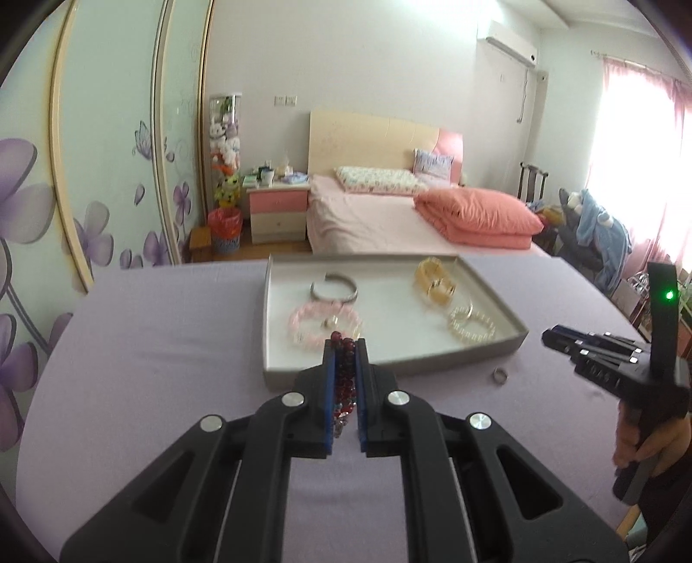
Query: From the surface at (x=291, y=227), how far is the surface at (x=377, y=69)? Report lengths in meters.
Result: 1.56
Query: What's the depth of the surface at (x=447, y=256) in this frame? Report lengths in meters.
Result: 0.45
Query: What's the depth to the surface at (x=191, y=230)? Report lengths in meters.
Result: 1.64
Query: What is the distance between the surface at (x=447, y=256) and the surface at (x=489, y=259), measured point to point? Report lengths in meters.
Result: 0.17
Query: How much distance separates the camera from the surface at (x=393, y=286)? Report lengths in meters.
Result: 0.40
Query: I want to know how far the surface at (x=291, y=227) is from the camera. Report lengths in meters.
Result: 1.98
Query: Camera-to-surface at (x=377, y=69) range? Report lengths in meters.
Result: 1.71
